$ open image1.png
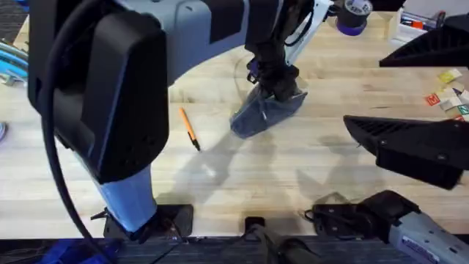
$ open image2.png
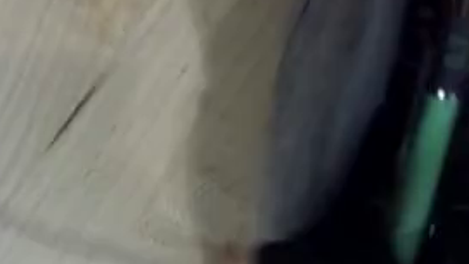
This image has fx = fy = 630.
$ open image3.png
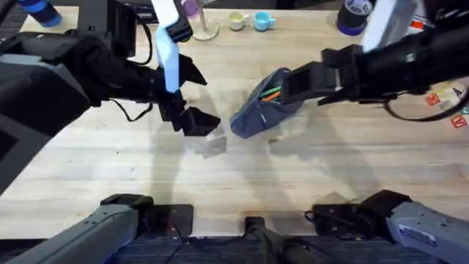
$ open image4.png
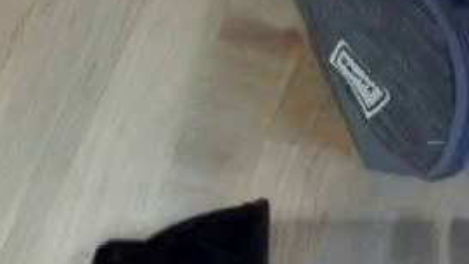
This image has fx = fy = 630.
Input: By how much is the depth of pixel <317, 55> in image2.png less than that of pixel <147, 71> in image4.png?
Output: 6.0 in
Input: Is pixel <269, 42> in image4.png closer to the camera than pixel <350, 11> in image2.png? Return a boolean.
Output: False
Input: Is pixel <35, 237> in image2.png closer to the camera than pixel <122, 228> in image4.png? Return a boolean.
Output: True
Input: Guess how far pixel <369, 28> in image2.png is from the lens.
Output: 7.2 in
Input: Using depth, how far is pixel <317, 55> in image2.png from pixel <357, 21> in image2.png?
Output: 0.7 in
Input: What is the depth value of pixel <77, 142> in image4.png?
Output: 13.5 in
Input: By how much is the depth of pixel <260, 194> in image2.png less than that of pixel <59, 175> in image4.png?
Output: 3.4 in
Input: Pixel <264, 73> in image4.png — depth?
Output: 13.6 in
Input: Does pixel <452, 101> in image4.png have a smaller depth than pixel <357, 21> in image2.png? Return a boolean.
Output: False
